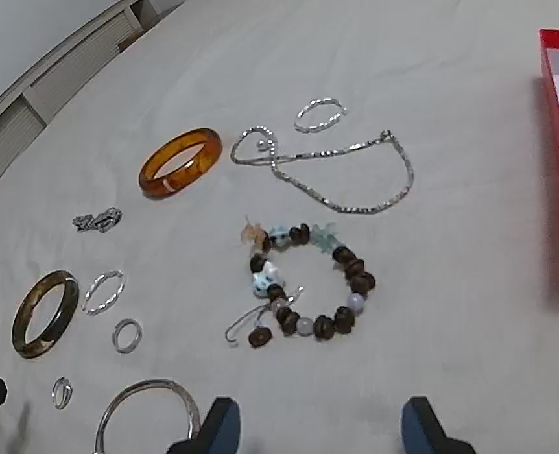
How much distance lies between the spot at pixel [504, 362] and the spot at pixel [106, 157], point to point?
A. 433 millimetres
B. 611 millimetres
A
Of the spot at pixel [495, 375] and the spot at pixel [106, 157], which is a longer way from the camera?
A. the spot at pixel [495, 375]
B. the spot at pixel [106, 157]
B
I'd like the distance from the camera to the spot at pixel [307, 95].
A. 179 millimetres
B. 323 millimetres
B
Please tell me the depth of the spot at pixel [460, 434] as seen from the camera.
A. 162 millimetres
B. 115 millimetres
B
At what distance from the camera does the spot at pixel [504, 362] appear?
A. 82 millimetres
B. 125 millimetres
B
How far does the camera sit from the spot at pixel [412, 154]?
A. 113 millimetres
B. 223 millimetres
B
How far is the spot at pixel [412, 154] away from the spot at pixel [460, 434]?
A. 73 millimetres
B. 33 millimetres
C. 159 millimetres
C
